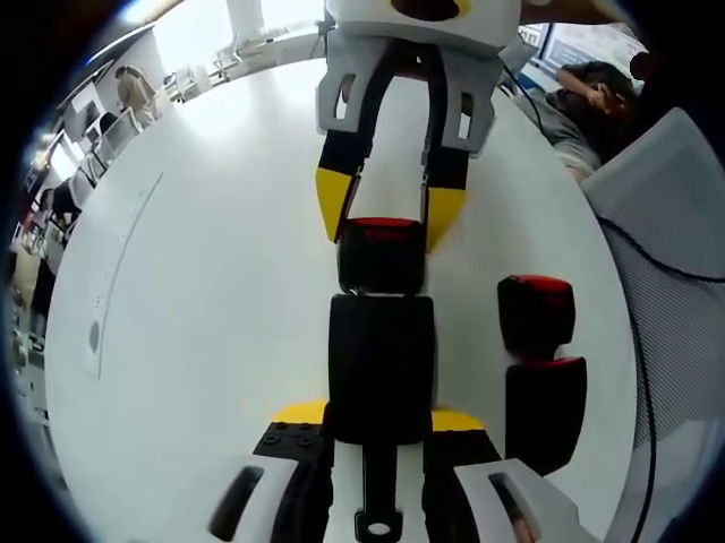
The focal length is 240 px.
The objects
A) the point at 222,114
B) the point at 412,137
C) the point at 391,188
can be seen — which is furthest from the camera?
the point at 222,114

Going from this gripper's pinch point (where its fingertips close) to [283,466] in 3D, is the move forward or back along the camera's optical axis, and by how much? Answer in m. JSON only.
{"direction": "back", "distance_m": 0.063}

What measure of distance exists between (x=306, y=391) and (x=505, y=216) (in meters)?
0.197

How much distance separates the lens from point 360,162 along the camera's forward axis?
0.120 meters

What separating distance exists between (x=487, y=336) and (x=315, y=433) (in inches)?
4.55

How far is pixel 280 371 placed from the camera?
0.130 meters

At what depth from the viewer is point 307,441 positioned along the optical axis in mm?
68

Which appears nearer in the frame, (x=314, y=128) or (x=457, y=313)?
(x=457, y=313)

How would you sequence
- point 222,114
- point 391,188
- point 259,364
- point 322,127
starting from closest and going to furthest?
point 322,127 → point 259,364 → point 391,188 → point 222,114

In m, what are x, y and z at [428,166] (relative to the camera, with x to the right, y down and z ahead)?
(0.030, -0.066, 0.115)

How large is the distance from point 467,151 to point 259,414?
0.192 metres

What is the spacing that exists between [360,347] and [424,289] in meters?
0.062

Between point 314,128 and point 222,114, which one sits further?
point 222,114

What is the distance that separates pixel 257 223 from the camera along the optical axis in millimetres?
167

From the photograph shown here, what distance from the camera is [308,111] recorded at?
23.1 cm

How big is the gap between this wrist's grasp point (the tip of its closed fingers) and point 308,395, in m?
0.042

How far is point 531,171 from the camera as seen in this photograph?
201 mm

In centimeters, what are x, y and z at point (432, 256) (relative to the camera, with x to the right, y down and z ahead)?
(4.0, -2.2, 15.8)

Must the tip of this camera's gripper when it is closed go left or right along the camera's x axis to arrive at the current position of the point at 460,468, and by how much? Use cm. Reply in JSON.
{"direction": "right", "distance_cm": 2.2}

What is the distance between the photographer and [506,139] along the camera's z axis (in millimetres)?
220

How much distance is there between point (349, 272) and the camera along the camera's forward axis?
13.3 centimetres

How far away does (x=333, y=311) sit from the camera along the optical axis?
0.115 meters

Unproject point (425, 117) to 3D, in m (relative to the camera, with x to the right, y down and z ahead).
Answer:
(0.061, -0.204, 0.226)

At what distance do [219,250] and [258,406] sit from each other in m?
0.120

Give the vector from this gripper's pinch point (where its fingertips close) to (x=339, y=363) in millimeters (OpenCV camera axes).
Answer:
(-19, -24, -8)

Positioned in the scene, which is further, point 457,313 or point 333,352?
point 457,313

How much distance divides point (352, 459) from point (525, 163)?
0.315 m
